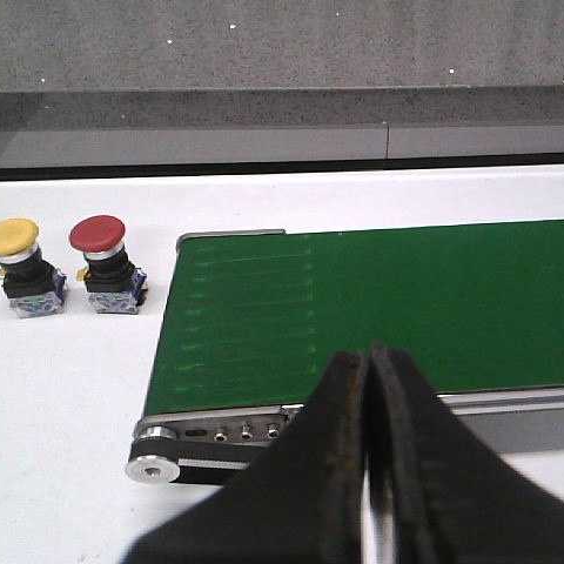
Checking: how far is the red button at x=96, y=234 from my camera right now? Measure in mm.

around 422 millimeters

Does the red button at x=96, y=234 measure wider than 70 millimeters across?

no

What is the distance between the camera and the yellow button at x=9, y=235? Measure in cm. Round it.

around 42 centimeters

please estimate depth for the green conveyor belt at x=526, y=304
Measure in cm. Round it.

around 38 centimeters

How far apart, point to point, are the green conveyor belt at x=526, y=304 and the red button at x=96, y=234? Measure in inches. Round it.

around 12 inches

